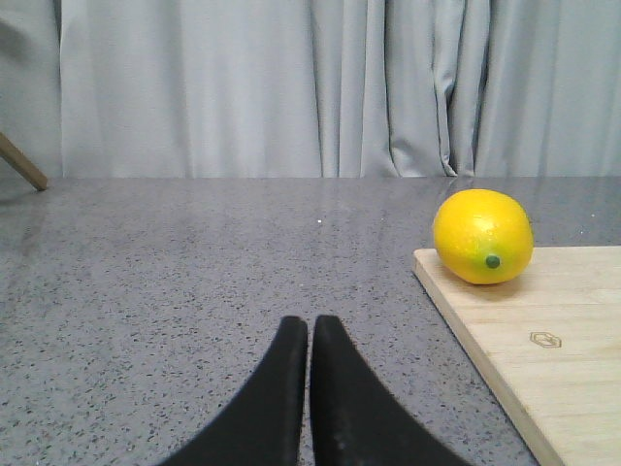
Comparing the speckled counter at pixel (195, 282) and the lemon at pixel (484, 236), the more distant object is the speckled counter.
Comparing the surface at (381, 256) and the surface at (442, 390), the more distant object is the surface at (381, 256).
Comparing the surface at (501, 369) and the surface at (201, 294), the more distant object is the surface at (201, 294).
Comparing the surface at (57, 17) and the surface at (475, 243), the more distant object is the surface at (57, 17).
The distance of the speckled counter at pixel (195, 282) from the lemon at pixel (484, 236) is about 22.2 cm.
